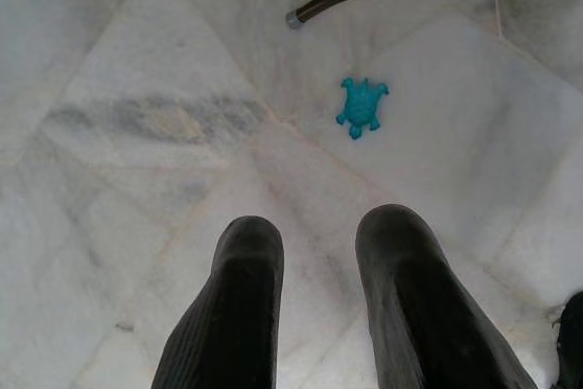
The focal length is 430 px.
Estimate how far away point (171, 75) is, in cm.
71.9
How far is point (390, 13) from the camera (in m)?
0.668
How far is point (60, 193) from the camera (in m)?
0.747
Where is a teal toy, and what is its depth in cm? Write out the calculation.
Position in the image: (365, 95)
Edges: (358, 138), (365, 78)
Apparent size = sqrt((365 - 358)**2 + (138 - 78)**2) = 60 px
True size ~ 9.1 cm
Distance from the camera = focal length * true size / apparent size = 430 * 9.1 / 60 = 65.2 cm
